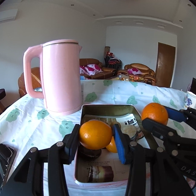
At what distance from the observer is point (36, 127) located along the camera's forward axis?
0.685ft

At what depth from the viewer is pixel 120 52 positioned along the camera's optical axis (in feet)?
13.110

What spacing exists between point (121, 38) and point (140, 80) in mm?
2895

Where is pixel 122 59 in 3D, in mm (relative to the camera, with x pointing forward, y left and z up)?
(4071, -1194, 1869)

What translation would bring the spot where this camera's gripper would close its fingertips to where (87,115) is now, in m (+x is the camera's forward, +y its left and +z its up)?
(0.134, 0.029, -0.010)

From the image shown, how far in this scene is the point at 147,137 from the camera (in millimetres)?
170

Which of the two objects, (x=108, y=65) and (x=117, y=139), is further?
(x=108, y=65)

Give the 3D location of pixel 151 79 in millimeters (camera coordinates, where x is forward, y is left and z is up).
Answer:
(2886, -1921, 706)

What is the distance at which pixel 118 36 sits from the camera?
3742mm

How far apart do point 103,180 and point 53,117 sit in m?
0.235

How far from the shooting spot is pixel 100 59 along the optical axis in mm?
4098

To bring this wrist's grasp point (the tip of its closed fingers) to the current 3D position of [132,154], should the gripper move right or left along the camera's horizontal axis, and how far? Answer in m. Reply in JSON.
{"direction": "right", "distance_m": 0.032}

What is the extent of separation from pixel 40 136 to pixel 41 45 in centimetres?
24.6

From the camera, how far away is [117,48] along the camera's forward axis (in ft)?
13.116

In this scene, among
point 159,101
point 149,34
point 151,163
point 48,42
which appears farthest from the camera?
point 149,34

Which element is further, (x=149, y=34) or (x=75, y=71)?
(x=149, y=34)

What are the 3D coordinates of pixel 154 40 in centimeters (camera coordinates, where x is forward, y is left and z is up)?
(298.1, -256.3, 265.1)

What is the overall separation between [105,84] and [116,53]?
4.383 meters

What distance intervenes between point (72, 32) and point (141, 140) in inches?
130.50

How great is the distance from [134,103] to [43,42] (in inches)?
100.62

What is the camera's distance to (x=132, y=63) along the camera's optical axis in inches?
146.64

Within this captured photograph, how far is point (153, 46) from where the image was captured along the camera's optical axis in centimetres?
311.7

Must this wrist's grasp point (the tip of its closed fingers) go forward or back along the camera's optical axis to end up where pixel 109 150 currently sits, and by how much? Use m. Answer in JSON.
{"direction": "forward", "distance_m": 0.031}

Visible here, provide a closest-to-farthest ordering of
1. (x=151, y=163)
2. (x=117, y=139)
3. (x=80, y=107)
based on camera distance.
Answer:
(x=151, y=163), (x=117, y=139), (x=80, y=107)

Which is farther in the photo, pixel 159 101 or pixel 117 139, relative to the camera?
pixel 159 101

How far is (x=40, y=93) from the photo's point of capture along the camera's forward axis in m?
0.255

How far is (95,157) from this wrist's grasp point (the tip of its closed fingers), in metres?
0.059
